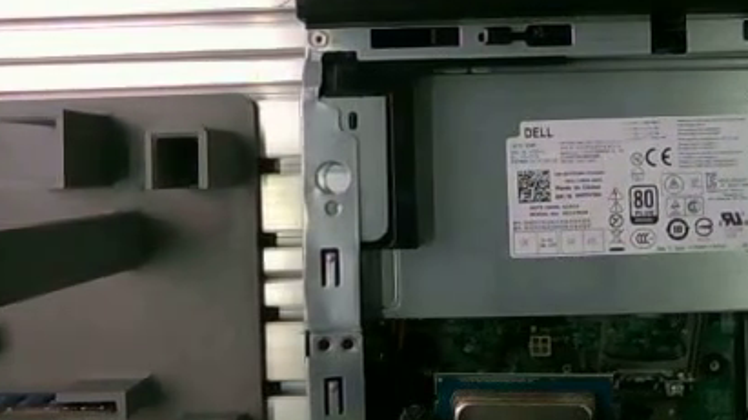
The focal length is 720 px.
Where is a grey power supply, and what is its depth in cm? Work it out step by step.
Location: (594, 190)
Opposite edges: (588, 60), (593, 313)
Apparent size = √((593 - 588)² + (313 - 60)²) = 253 px
True size ≈ 7.9 cm
Depth = focal length × true size / apparent size = 720 × 7.9 / 253 = 22.5 cm
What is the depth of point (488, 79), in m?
0.23
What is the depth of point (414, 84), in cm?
22.1
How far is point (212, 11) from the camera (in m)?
0.39
